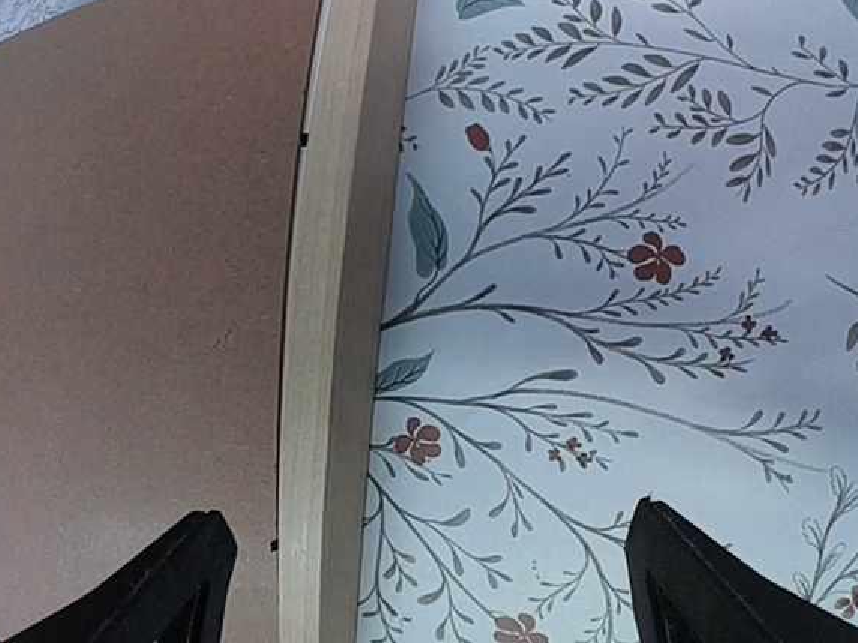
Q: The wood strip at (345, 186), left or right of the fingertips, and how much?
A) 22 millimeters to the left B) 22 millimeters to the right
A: A) 22 millimeters to the left
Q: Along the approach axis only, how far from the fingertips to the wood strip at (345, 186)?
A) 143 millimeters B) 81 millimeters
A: B) 81 millimeters
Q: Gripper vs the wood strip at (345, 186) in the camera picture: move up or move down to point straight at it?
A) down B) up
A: B) up
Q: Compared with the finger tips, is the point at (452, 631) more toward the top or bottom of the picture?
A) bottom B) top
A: A) bottom
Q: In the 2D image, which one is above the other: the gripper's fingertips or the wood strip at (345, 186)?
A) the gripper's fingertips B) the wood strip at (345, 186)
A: B) the wood strip at (345, 186)
